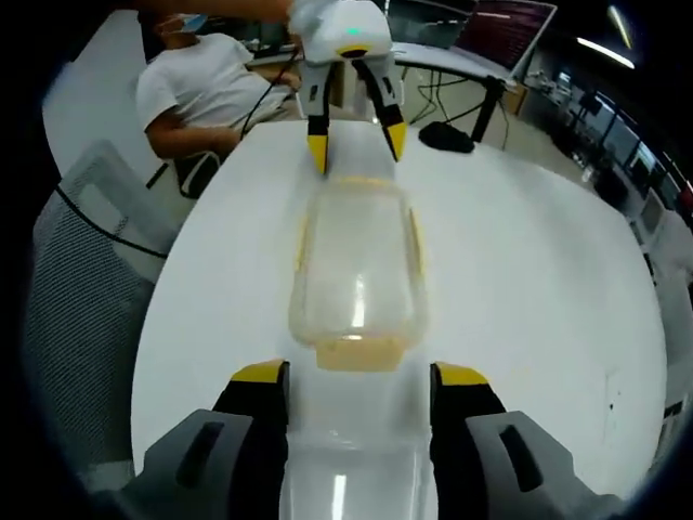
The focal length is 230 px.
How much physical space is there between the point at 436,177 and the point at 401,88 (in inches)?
5.29

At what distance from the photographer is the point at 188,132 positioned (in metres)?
0.402

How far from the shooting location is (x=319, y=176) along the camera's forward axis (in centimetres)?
26.7

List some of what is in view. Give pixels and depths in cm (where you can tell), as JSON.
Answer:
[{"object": "yellow latch", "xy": [356, 353], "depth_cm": 15.7}, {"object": "lid", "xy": [352, 477]}]

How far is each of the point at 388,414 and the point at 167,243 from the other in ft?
0.950

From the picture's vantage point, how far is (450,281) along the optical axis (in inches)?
7.85

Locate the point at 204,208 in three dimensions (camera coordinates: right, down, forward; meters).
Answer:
(-0.189, -0.069, 0.236)

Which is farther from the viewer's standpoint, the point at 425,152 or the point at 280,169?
the point at 425,152

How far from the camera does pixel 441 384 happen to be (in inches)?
3.49

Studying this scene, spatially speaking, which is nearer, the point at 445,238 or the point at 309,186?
the point at 445,238

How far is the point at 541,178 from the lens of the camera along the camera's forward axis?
0.333 meters

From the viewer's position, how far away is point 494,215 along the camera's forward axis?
0.252 metres

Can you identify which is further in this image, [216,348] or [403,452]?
[216,348]

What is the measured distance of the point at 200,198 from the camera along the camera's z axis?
0.808 feet

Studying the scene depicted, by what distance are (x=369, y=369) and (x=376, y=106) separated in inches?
9.80

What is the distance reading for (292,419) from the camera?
0.439 ft

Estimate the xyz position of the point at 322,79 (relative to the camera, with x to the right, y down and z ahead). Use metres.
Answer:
(-0.033, -0.180, 0.170)

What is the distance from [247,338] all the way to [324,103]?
231mm
